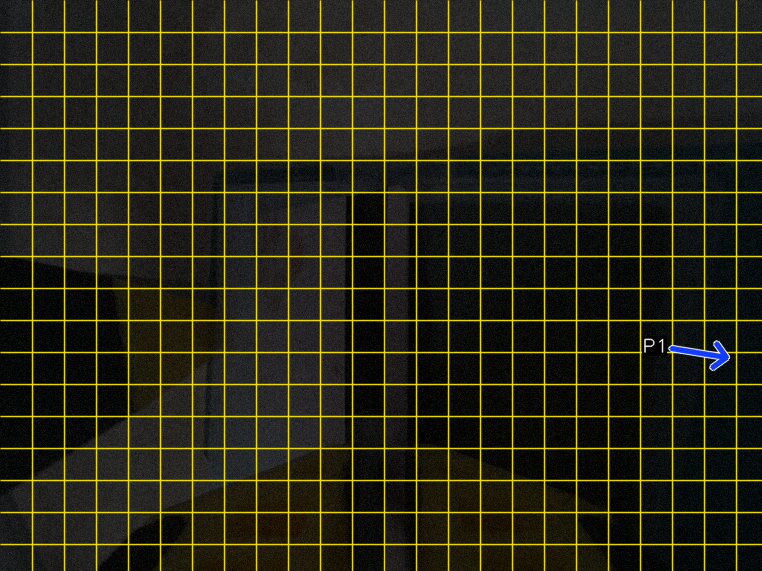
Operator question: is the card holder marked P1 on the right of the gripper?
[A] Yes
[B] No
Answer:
A
